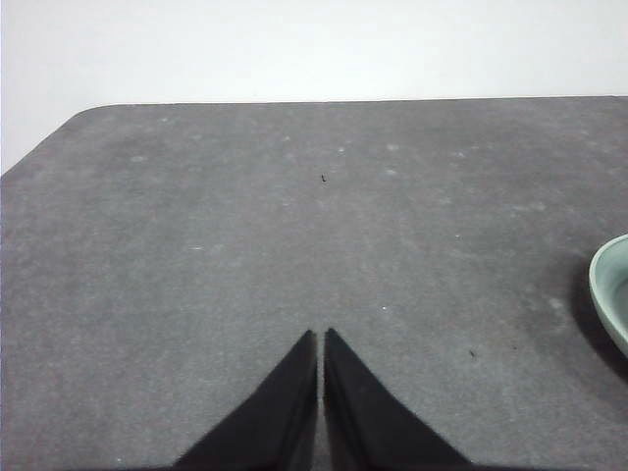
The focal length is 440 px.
1. How much extra distance from the camera does the point at column 145, row 254 have compared with the point at column 78, row 392 in m? Answer in JSON.
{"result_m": 0.108}
2. depth from camera for the point at column 414, row 125
Answer in m. Answer in JSON.
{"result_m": 0.620}
3. How far does the point at column 510, row 392 lie from the point of view of this shot in m? Answer in JSON.
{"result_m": 0.249}
